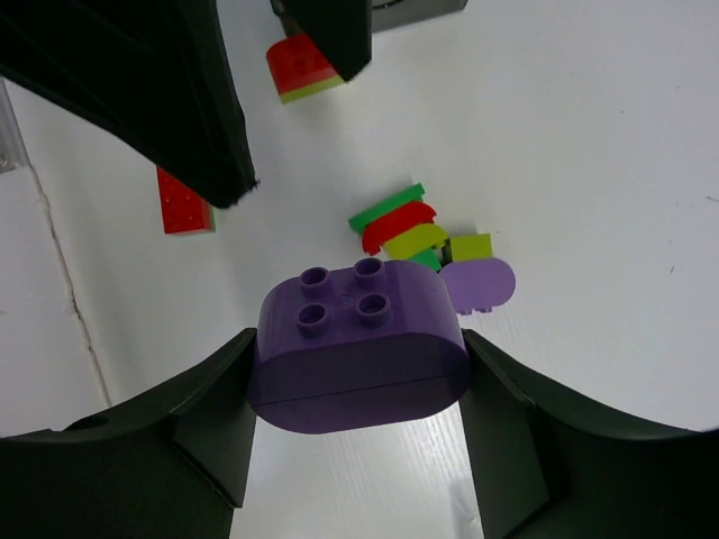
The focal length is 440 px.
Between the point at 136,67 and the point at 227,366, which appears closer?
the point at 136,67

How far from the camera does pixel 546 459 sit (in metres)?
0.075

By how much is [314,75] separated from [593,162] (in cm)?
24.4

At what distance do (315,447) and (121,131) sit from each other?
327 millimetres

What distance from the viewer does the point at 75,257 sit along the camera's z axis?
36.8 cm

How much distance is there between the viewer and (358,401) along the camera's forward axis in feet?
0.407

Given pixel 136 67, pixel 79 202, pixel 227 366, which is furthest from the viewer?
pixel 79 202

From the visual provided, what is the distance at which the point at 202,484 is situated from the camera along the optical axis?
0.292 ft

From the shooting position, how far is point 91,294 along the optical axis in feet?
1.206

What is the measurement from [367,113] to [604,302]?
0.844 ft

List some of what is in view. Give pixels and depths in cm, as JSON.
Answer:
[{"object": "rounded purple lego", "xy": [360, 343], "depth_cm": 11.0}]

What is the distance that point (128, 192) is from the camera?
369 millimetres

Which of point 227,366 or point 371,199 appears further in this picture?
point 371,199

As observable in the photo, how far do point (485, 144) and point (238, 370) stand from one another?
32.1cm

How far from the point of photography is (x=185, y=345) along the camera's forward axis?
0.369 m

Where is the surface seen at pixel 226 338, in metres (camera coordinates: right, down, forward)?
(-0.118, 0.053, 0.370)

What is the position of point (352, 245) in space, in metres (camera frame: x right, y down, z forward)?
(-0.013, -0.025, 0.371)

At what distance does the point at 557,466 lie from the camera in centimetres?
7.1
